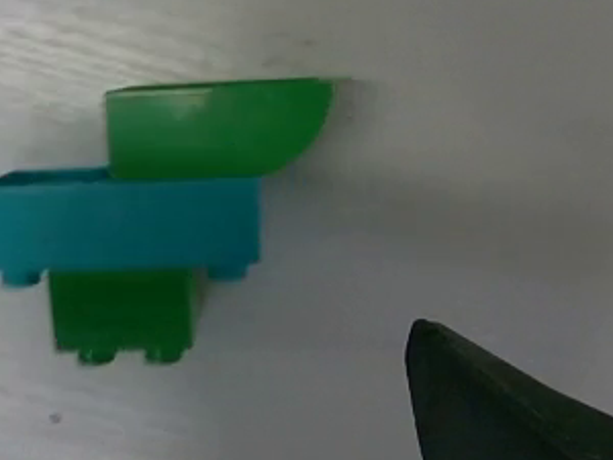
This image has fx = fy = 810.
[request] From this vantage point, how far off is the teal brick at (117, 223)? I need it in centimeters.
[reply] It's about 16.8 centimetres away.
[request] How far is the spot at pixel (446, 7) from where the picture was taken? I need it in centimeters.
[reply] That's 19.4 centimetres.
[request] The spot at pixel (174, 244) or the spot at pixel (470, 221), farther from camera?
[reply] The spot at pixel (470, 221) is further.
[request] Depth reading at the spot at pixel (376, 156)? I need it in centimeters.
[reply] Maybe 20.0 centimetres.
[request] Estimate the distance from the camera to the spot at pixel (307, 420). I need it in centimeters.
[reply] 21.3 centimetres, roughly.
